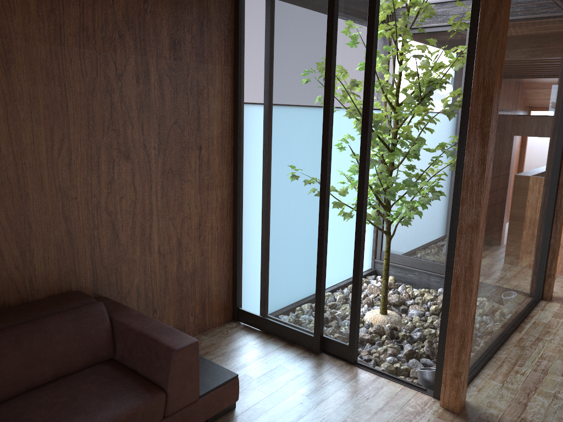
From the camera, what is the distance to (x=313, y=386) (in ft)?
8.85

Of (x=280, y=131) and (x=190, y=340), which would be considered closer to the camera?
(x=190, y=340)

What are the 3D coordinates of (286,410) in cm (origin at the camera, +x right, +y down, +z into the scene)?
(-2, 100, 247)

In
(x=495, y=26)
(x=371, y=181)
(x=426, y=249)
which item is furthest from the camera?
(x=426, y=249)

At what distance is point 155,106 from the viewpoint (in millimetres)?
2749

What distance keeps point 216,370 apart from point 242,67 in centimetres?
186

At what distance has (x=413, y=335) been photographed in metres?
3.61

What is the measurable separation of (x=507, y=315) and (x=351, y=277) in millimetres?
1258

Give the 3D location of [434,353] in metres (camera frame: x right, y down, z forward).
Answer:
(0.99, 0.96, 3.34)

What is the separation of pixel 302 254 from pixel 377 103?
53.3 inches

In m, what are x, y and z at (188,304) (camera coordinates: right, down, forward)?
(-0.65, 0.59, 3.17)

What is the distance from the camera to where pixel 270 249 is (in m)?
3.20

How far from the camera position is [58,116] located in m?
2.33

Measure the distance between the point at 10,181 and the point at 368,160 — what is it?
1779 mm

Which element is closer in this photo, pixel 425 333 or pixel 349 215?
pixel 349 215

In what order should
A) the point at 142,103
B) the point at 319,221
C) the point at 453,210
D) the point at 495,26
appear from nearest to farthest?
the point at 495,26, the point at 453,210, the point at 142,103, the point at 319,221

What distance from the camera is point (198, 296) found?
3.23m

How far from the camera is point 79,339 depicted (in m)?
2.22

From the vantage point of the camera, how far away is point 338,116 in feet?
9.14

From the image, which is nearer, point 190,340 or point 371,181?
point 190,340

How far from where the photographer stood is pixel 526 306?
3.80 m

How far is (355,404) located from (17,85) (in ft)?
7.35

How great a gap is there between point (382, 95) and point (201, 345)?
214cm
